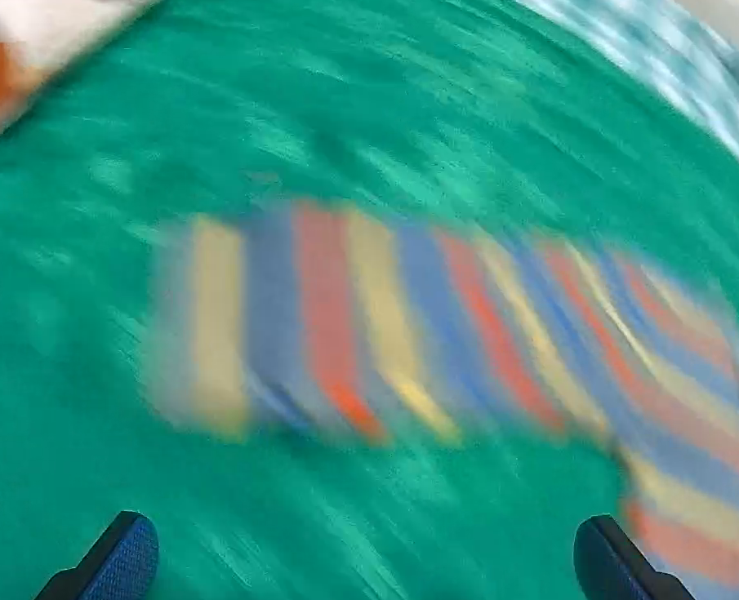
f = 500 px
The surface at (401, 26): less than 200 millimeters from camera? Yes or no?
no
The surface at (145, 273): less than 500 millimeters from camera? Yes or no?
yes
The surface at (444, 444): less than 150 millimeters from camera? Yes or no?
no
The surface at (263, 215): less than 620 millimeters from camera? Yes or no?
yes
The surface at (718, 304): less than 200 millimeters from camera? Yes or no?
no
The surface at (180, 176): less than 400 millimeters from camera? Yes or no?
yes
